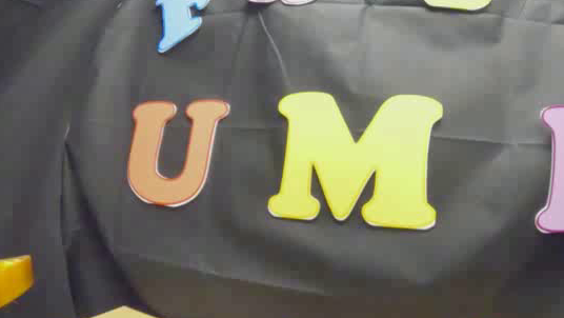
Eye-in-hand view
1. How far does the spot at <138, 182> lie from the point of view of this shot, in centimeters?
68.4 centimeters
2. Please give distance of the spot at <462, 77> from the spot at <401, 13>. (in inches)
8.5 inches
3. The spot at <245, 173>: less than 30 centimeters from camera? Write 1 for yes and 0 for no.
0
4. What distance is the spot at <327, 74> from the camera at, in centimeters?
68.7 centimeters
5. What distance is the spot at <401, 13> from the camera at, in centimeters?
65.6 centimeters
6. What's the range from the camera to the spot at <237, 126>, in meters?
0.727 meters
